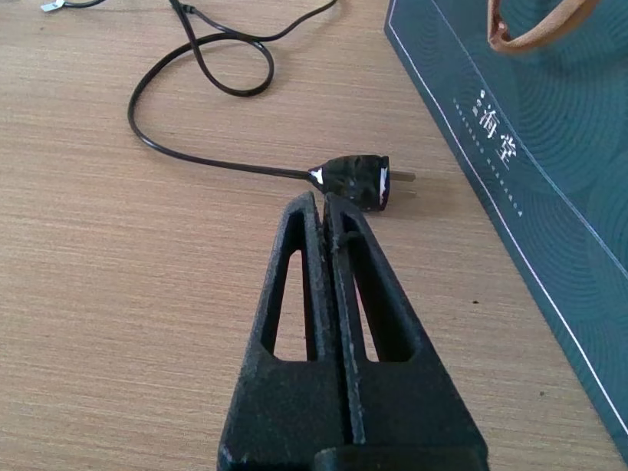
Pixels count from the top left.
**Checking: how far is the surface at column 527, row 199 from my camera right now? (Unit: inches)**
approx. 10.1 inches

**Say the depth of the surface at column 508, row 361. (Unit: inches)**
approx. 9.6 inches

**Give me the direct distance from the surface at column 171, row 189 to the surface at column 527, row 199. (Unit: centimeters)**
approx. 19.2 centimeters

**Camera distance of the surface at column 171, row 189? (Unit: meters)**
approx. 0.282 meters

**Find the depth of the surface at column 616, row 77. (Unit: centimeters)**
approx. 19.0 centimeters

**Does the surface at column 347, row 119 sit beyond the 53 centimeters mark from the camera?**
no

